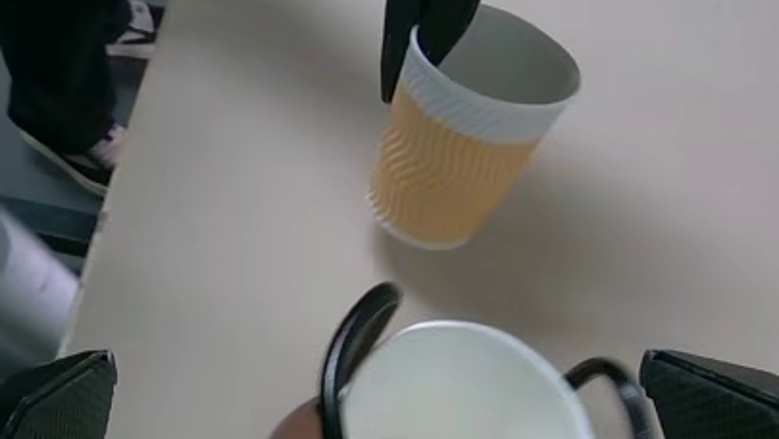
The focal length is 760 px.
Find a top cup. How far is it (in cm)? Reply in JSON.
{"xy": [472, 116], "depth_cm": 28.3}
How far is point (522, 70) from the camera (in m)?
0.311
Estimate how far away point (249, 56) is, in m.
0.409
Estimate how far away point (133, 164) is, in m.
0.362
